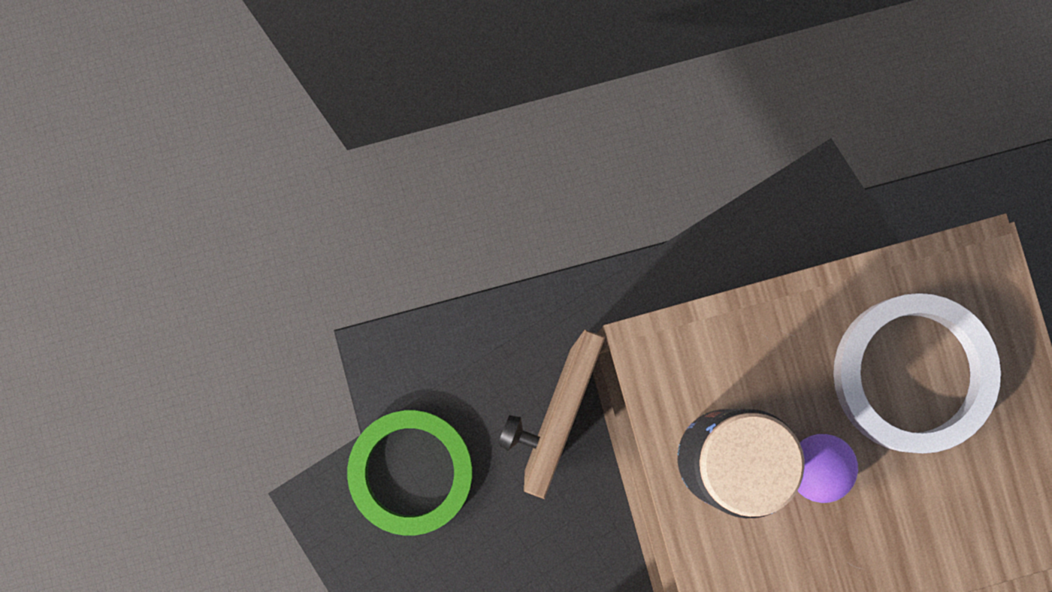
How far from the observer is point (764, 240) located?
4.521ft

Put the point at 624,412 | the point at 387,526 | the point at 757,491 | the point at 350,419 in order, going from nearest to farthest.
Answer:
the point at 757,491 → the point at 624,412 → the point at 387,526 → the point at 350,419

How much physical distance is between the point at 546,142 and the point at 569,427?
1.310m

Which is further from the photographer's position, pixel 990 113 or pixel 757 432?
pixel 990 113

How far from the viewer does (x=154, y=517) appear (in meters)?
2.251

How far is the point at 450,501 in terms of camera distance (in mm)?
1338

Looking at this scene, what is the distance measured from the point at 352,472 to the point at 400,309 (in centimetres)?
94.2

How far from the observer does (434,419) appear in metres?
1.343

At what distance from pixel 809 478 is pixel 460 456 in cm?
43.4

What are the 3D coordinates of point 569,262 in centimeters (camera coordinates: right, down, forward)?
(6.2, -4.8, 227.7)

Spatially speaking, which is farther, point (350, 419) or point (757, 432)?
point (350, 419)

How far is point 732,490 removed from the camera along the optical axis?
0.884m

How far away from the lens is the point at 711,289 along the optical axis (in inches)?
54.14

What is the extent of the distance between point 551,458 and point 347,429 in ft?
4.194

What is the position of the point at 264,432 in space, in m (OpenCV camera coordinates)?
(-0.374, 0.195, 2.260)

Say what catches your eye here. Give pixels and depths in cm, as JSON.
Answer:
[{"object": "jar", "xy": [741, 461], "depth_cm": 88.5}]

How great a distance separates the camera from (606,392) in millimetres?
1355

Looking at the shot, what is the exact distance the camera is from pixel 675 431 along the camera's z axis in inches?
39.97
